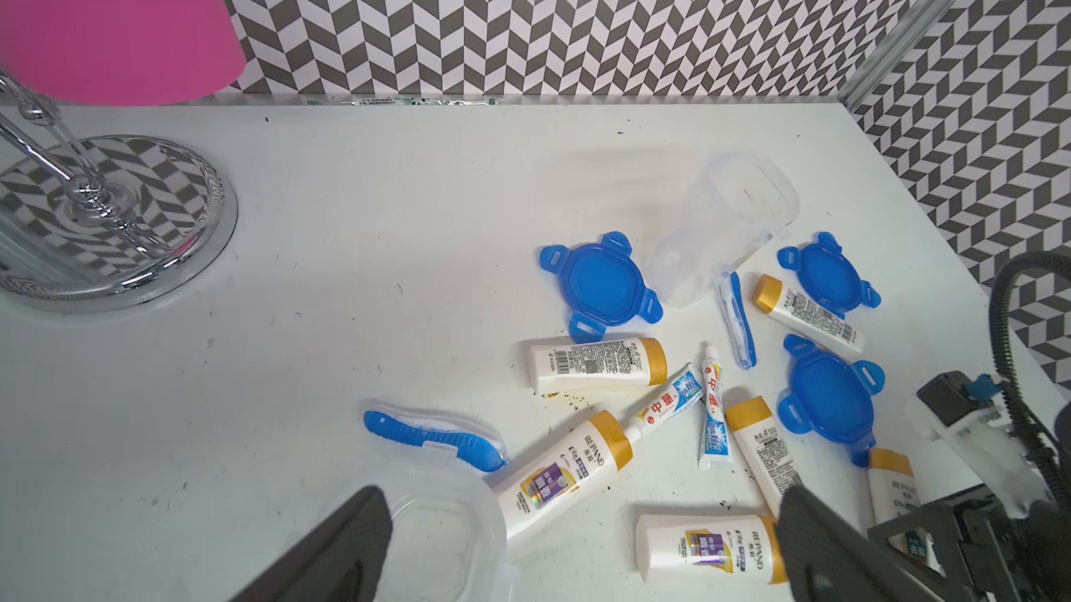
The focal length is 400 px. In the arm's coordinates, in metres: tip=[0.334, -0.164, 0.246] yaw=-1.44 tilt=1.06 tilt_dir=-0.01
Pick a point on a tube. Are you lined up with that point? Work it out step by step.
Tube: at (618, 362)
Where the gripper would land if it went straight down: (487, 530)
Gap right in the image ≈ 0.100 m
Gap up in the image ≈ 0.115 m
Image right, in the arm's axes = (cos(yaw), sin(yaw)) = (cos(-1.44), sin(-1.44)) = (0.130, -0.991)
Image up, in the arm's axes = (-sin(yaw), cos(yaw)) = (0.991, 0.130)
Move = gap right · image right + gap up · image up = 0.100 · (0.130, -0.991) + 0.115 · (0.991, 0.130) = (0.127, -0.084) m
Goal = tip + move = (0.334, -0.164) + (0.127, -0.084) = (0.461, -0.248) m
Distance to move = √(0.127² + (-0.084)²) = 0.152 m
Lined up (within 0.02 m)? 0.152 ≥ 0.02, so no
